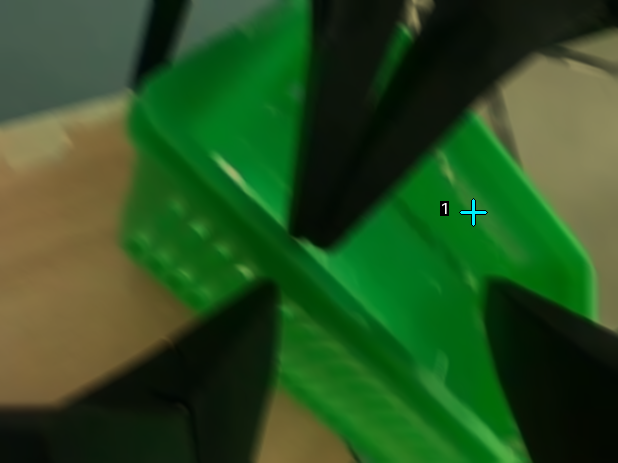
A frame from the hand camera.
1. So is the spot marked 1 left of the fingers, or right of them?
Right.
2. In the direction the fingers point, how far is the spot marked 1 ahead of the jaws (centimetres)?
12.4 centimetres.
